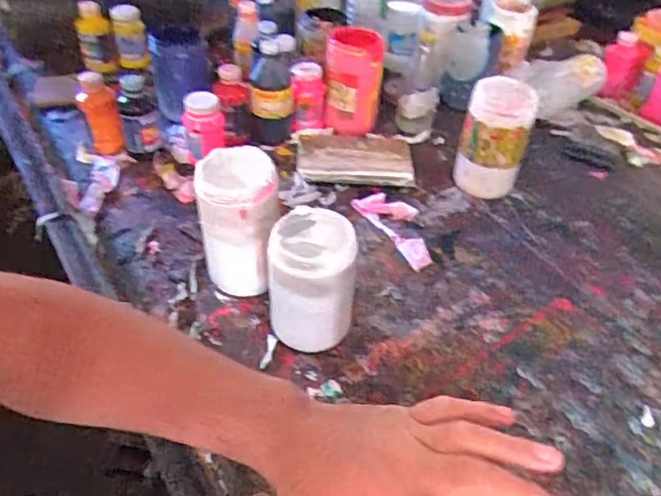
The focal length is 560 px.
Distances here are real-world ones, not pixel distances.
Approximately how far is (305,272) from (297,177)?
0.359 meters

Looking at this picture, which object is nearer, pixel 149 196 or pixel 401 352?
pixel 401 352

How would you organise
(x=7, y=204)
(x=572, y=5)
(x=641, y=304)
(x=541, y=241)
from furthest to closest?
(x=7, y=204), (x=572, y=5), (x=541, y=241), (x=641, y=304)

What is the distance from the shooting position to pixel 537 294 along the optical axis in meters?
0.750

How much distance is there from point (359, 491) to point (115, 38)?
104.4cm

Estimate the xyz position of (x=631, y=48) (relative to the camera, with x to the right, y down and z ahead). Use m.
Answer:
(0.588, -0.389, 1.108)

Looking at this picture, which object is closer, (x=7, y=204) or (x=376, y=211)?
(x=376, y=211)

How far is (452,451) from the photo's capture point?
34.6 centimetres

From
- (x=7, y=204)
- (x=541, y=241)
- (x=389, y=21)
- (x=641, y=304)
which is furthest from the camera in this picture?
(x=7, y=204)

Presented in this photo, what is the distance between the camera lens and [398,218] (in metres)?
0.846

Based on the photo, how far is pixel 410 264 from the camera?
2.535 ft

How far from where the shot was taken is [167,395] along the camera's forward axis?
37.8 cm

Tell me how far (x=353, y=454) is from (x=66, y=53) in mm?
1084

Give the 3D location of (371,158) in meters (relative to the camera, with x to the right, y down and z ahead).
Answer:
(0.068, -0.147, 0.938)

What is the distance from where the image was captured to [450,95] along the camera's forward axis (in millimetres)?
1035

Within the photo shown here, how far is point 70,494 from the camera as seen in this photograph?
0.492 m

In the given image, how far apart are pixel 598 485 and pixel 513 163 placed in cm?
46.8

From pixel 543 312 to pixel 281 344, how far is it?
0.338 m

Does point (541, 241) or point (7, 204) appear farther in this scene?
point (7, 204)

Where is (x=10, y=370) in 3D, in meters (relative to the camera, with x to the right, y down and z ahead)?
(-0.216, 0.083, 0.381)

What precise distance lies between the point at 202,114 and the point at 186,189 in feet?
0.393

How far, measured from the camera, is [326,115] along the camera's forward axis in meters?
0.985

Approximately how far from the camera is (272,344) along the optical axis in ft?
2.195
